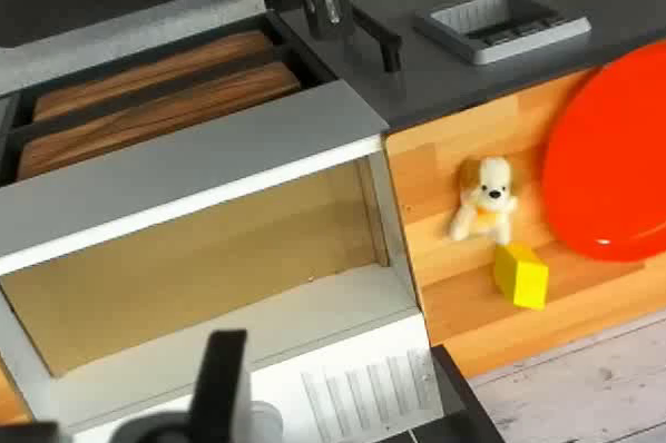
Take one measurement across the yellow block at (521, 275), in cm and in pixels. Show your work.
True size: about 5.1 cm
Edges: (521, 244), (521, 307)
Size in the image = 307 - 244 = 63 px
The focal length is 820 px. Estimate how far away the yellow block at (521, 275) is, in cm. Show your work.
Depth = focal length * true size / size in the image = 820 * 5.1 / 63 = 66.4 cm
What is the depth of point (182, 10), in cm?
104.8
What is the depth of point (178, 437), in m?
0.114
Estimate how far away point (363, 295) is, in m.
0.727
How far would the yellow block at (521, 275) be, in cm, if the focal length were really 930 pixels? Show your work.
Depth = focal length * true size / size in the image = 930 * 5.1 / 63 = 75.3 cm
